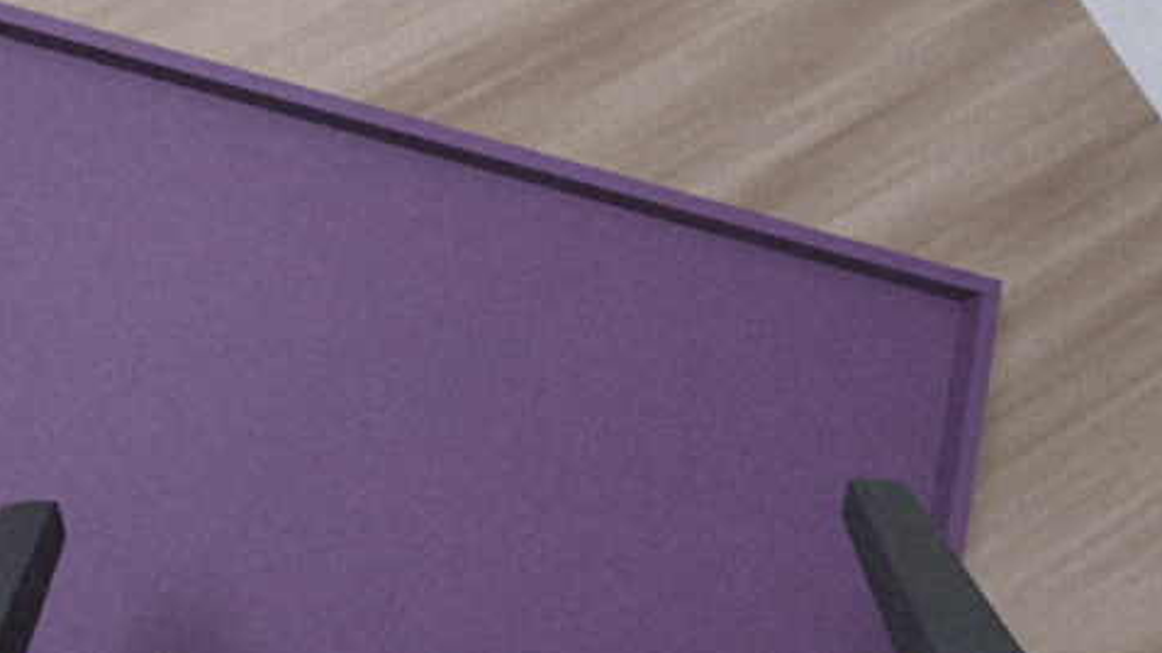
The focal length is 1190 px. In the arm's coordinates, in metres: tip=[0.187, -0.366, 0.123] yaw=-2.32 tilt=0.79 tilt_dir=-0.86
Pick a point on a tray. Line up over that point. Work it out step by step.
Tray: pixel (320, 542)
Spot straight below the gripper: (421, 524)
Error right in the picture ~ -0.017 m
Error up in the picture ~ -0.002 m
Picture right, in the arm's axes = (cos(yaw), sin(yaw)) = (cos(-2.32), sin(-2.32)) = (-0.681, -0.732)
Picture up, in the arm's axes = (-sin(yaw), cos(yaw)) = (0.732, -0.681)
Move = error right * picture right + error up * picture up = -0.017 * (-0.681, -0.732) + (-0.002) * (0.732, -0.681) = (0.010, 0.014) m
Goal = tip + move = (0.187, -0.366) + (0.010, 0.014) = (0.197, -0.352) m
Distance to move = sqrt(0.010**2 + 0.014**2) = 0.017 m
Already lined up (within 0.02 m)? 0.017 < 0.02, so yes
